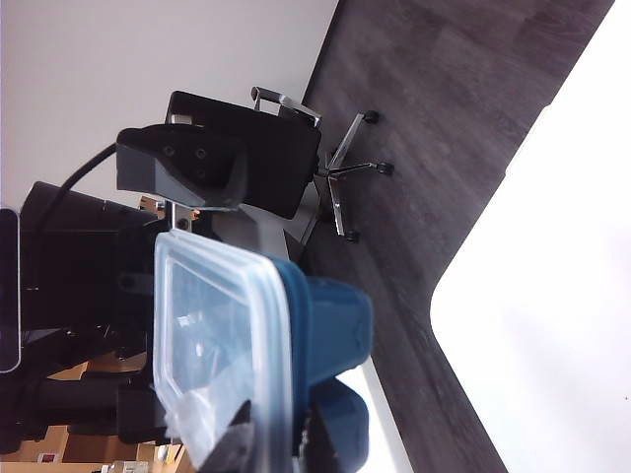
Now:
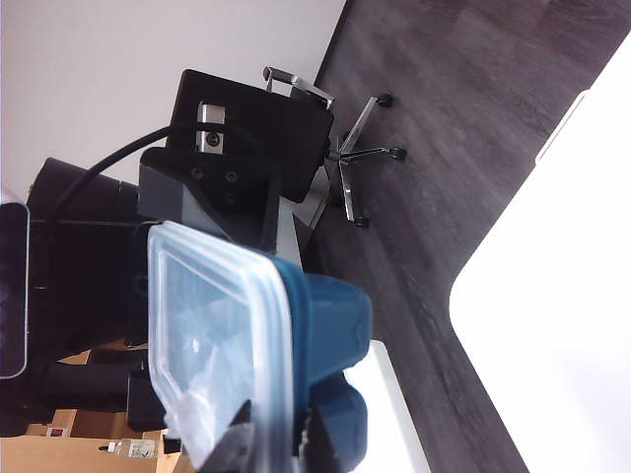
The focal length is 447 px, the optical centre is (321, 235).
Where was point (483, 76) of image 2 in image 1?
[464, 92]
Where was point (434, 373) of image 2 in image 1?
[427, 385]
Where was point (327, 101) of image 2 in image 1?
[315, 118]
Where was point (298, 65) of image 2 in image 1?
[286, 85]
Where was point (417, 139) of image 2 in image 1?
[403, 154]
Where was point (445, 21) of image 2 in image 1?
[426, 39]
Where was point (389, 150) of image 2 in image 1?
[377, 165]
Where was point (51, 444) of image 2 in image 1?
[43, 470]
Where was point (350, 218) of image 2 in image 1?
[340, 232]
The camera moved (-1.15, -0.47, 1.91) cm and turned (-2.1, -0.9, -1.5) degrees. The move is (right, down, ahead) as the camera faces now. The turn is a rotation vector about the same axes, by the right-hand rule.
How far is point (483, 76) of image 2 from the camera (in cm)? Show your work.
Match in image 1: (464, 92)
Lens distortion: small
Corrected for the turn = (464, 92) rotated by (2.1, 0.9, 1.5) degrees = (478, 77)
Disparity in x = 478 - 483 = -5 px, too small to triangulate
Estimated depth ≈ 164.8 cm
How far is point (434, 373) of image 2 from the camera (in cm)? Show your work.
Match in image 1: (427, 385)
Lens distortion: small
Corrected for the turn = (427, 385) rotated by (2.1, 0.9, 1.5) degrees = (429, 370)
Disparity in x = 429 - 434 = -5 px, too small to triangulate
Estimated depth ≈ 153.9 cm
